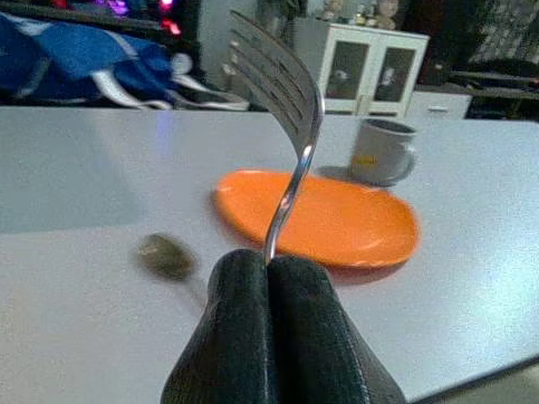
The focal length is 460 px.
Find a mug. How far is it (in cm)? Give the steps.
Location: (384, 152)
Edge pixels: (354, 144), (415, 162)
Span in pixels = √((415 − 354)² + (162 − 144)²) = 64 px
Actual span ≈ 8.5 cm
Depth = focal length × actual span ÷ span in pixels = 460 × 8.5 ÷ 64 = 61.1 cm
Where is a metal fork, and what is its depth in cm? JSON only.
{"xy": [267, 66], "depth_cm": 13.4}
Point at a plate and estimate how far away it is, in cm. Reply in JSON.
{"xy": [381, 227], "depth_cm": 50.3}
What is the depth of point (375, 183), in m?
0.65
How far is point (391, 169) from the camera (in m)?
0.63
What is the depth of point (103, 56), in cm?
88.2
